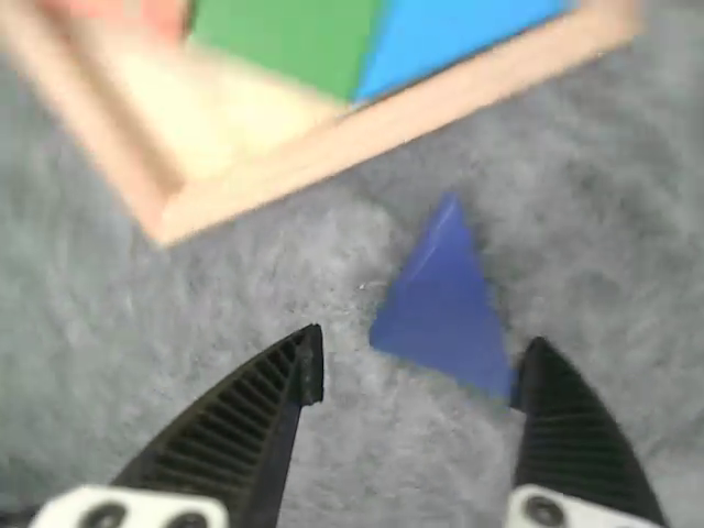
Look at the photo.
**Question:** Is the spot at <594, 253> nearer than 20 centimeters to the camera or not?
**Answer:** yep

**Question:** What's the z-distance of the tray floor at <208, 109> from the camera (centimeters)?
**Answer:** 11.9

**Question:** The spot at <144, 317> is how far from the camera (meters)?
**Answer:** 0.146

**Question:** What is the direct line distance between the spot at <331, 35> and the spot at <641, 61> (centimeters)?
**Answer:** 7.2

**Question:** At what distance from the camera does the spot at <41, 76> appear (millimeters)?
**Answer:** 111

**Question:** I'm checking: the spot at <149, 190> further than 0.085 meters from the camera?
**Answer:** yep

